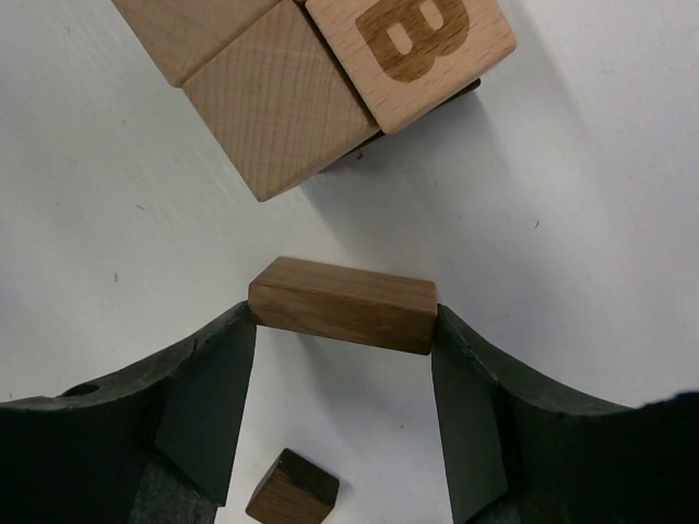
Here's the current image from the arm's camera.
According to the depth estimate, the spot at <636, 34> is 4.9 inches from the camera.
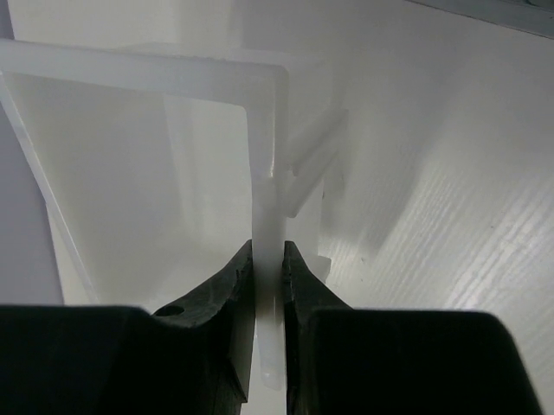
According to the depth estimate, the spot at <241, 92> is 3.9 inches from the camera.
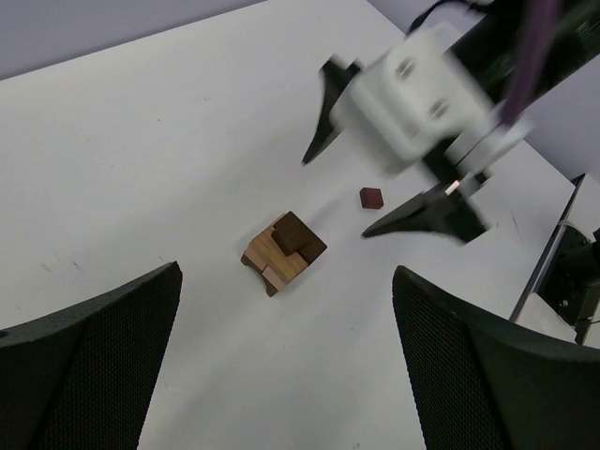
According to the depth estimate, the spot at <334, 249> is 19.8 inches from the camera.
